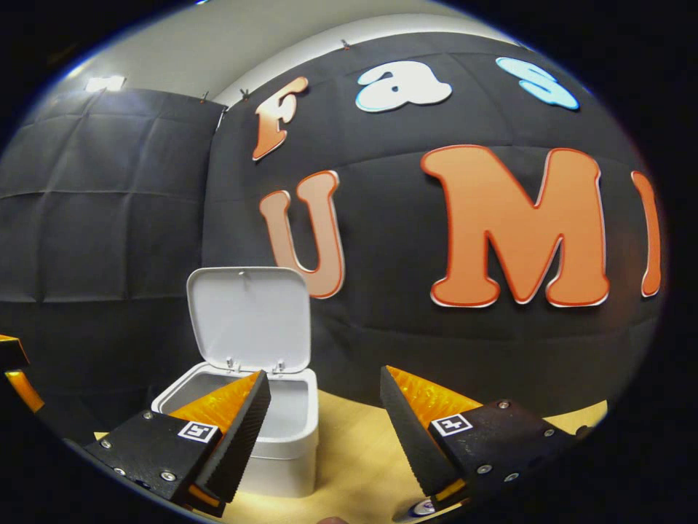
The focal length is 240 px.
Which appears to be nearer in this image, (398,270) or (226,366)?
(226,366)

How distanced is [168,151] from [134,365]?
0.989 metres

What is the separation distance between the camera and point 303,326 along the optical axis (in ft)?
1.163

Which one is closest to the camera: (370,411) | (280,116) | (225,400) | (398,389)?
(225,400)

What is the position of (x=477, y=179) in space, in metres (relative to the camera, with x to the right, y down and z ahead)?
(0.222, -0.156, 0.330)

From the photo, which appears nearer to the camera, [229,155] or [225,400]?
[225,400]

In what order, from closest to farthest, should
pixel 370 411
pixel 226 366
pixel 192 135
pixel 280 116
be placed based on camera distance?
1. pixel 226 366
2. pixel 370 411
3. pixel 280 116
4. pixel 192 135

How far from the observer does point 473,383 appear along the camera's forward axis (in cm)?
36.9

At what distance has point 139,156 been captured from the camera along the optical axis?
539 millimetres

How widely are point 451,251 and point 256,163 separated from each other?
63.8cm

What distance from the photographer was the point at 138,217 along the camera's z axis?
568 millimetres

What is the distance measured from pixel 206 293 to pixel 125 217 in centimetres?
63.5

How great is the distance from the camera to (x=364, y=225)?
45.7cm

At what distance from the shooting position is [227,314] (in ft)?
1.069

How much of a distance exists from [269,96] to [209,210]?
58.9cm

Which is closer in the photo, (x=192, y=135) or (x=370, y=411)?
(x=370, y=411)

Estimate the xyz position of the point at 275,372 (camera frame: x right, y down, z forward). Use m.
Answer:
(-0.113, 0.202, 0.325)

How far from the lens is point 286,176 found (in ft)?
1.880

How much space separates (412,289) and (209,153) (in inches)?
41.96

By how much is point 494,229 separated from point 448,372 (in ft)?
1.042

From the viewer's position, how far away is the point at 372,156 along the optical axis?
0.432 metres

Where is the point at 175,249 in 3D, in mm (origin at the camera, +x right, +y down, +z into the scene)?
(-658, -60, 715)

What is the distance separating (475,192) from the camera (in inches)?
13.21
